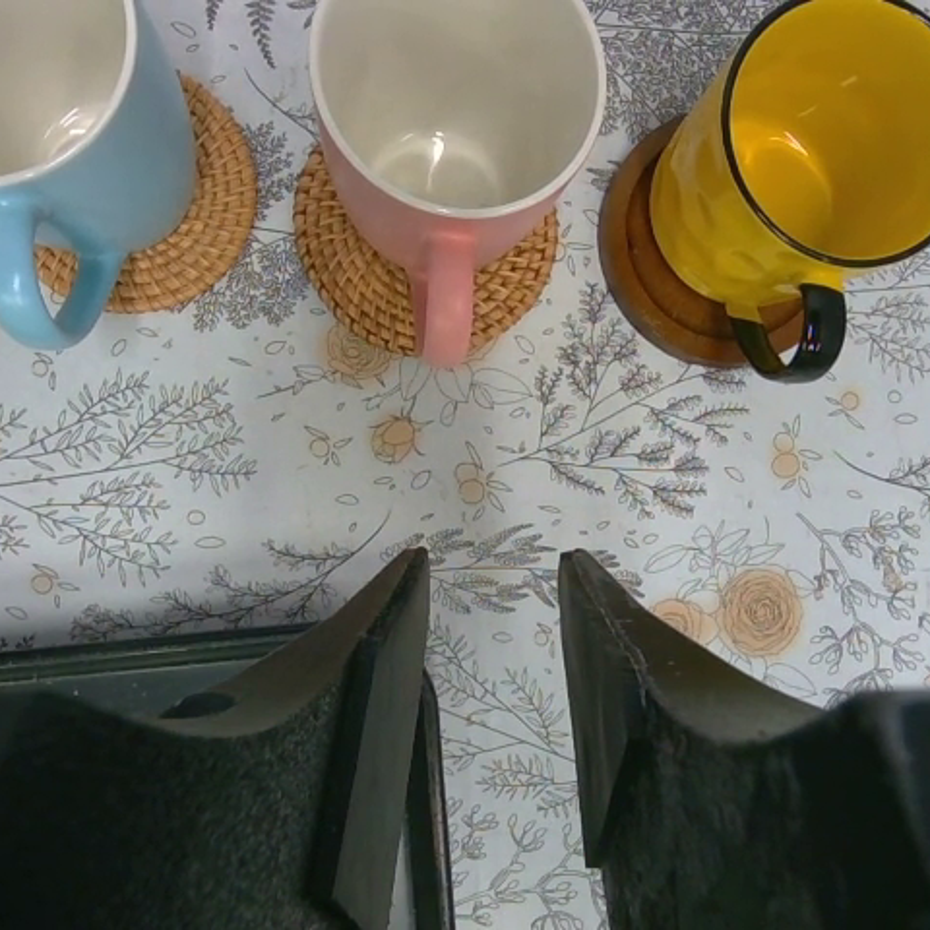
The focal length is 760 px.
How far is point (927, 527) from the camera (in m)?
0.341
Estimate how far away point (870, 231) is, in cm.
28.0
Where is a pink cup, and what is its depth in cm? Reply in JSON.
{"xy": [458, 105], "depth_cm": 28.0}
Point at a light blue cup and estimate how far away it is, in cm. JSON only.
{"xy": [39, 115], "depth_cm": 27.0}
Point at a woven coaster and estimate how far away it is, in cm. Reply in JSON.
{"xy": [177, 270], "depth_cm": 29.2}
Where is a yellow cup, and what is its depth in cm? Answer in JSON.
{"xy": [824, 159], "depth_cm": 30.9}
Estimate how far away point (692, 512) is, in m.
0.325
